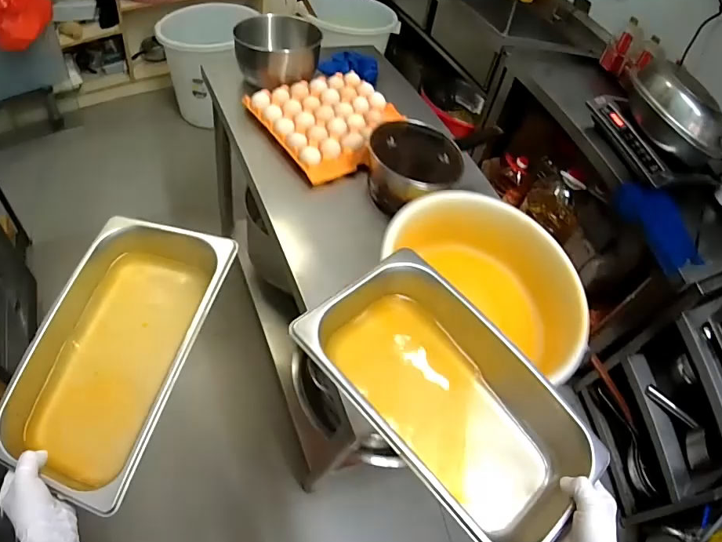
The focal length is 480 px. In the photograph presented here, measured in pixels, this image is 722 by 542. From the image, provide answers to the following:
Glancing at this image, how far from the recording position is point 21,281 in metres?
1.25

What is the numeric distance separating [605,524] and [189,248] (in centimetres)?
53.3

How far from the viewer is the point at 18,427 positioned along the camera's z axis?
39.1cm

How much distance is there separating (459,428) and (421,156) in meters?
0.53

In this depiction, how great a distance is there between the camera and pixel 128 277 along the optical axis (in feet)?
1.70

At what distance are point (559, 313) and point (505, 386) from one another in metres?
0.33

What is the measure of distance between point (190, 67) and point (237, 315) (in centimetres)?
118.5

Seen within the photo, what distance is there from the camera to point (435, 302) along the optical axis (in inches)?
20.43

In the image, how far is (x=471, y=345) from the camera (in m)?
0.51

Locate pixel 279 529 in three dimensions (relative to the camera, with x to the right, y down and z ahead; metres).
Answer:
(-0.199, 0.704, 1.174)

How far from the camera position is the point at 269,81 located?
105.5 centimetres

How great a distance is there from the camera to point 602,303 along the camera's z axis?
64.90 inches

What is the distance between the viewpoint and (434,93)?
7.522 feet

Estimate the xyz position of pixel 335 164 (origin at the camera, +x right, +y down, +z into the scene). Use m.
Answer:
(-0.043, -0.208, 0.929)

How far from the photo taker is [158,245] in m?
0.54

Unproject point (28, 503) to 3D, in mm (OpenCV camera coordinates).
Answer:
(-278, 195, 303)
